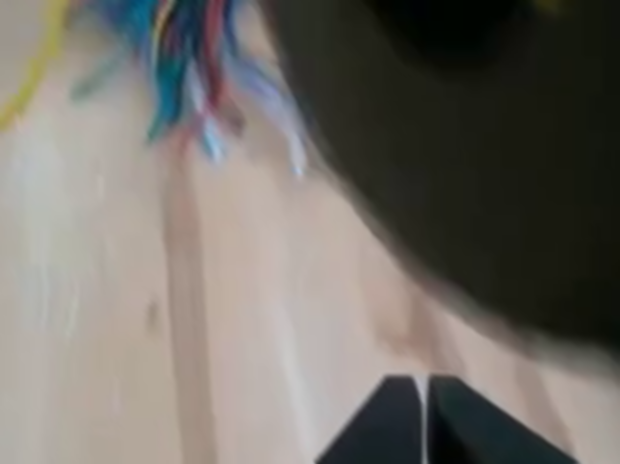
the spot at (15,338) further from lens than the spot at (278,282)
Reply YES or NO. NO
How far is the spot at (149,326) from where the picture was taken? 268 mm
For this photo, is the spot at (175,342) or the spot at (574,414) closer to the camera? The spot at (175,342)
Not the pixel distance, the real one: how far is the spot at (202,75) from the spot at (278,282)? 119 mm
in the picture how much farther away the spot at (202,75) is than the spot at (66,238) 87 mm
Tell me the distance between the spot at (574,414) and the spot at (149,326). 190 mm
